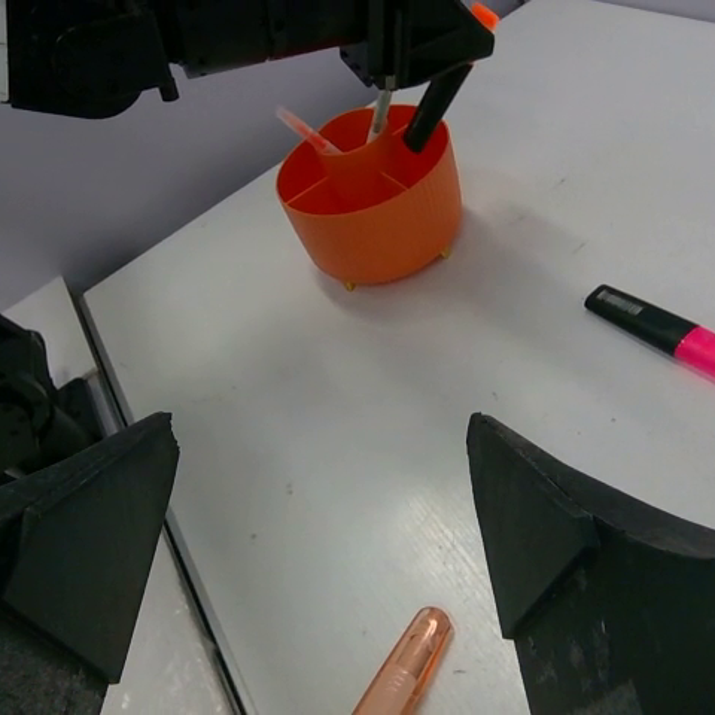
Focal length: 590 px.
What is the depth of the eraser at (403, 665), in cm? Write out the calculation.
Physical size ≈ 2.5 cm
Edges: (387, 655), (429, 681)
Apparent size = √((429 − 387)² + (681 − 655)²) = 49 px
Depth = focal length × physical size / apparent size = 590 × 2.5 / 49 = 30.1 cm
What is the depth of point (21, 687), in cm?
8.1
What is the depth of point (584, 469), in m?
0.357
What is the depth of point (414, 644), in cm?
31.8
